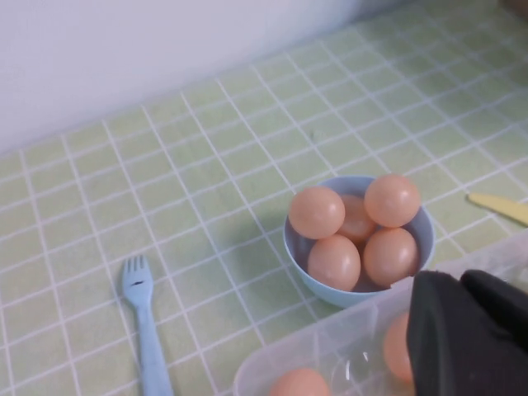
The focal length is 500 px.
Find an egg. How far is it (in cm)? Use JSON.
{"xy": [393, 201], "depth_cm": 40.9}
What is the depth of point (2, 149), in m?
0.580
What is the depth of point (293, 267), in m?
0.466
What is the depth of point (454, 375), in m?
0.074
